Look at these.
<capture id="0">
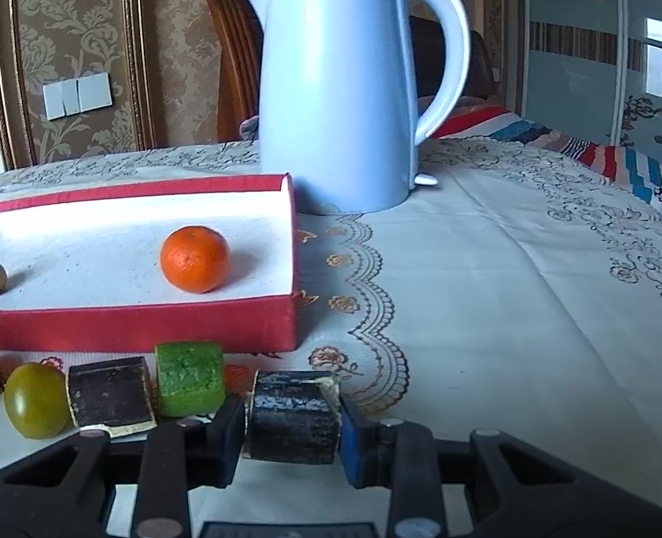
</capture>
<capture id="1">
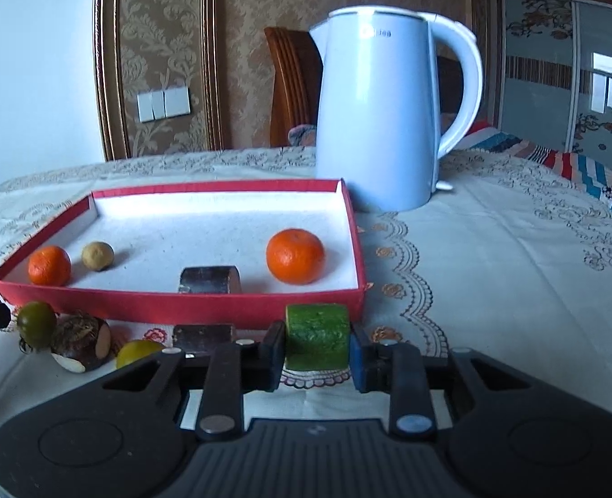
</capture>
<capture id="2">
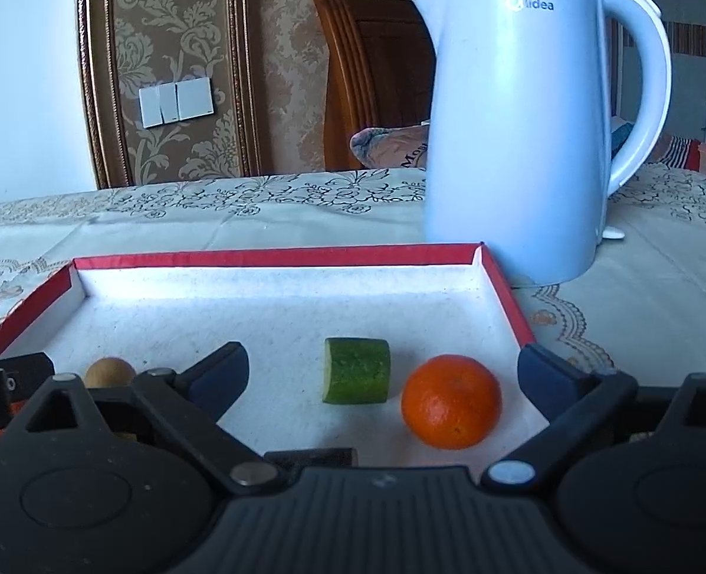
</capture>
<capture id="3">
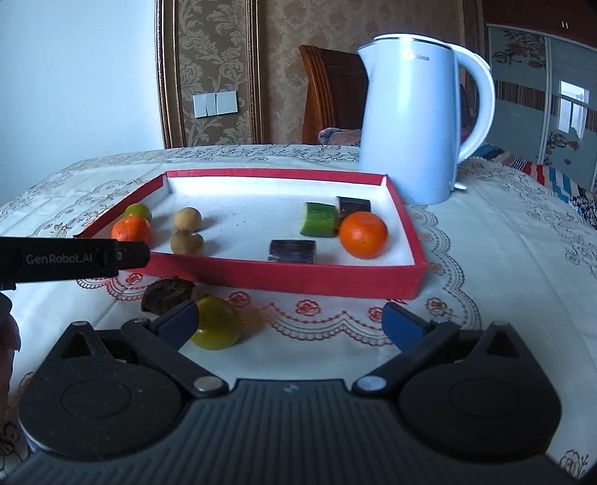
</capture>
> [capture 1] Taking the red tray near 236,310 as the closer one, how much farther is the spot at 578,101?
197.6 centimetres
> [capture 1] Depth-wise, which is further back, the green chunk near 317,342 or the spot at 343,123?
the spot at 343,123
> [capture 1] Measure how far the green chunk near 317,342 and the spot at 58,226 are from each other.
33.7 centimetres
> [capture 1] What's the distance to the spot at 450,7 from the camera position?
176.3 centimetres
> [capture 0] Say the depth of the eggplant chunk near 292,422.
12.1 centimetres
